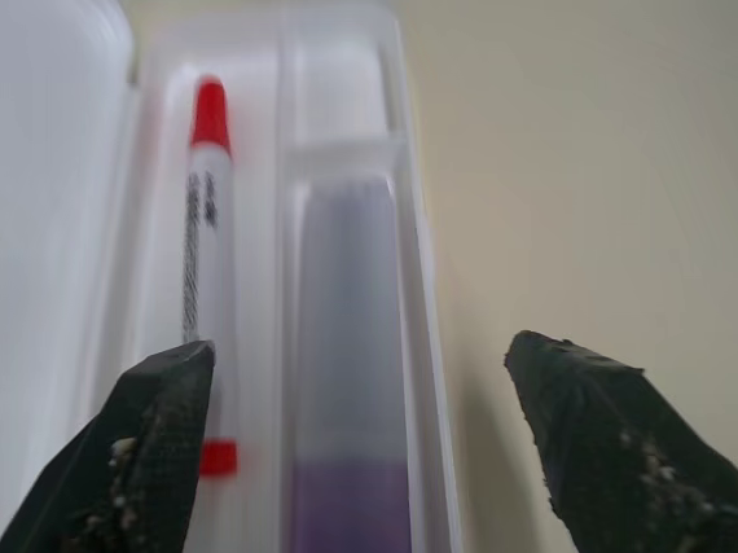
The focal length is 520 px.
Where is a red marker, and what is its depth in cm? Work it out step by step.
Location: (210, 304)
Endpoints: (183, 278), (233, 276)
Size in the image = sqrt((233 - 183)^2 + (278 - 276)^2) = 50 px
Actual size: about 1.4 cm
Depth = focal length * actual size / size in the image = 520 * 1.4 / 50 = 14.6 cm
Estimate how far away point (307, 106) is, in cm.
16.6
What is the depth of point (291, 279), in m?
0.144
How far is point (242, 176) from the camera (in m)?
0.158
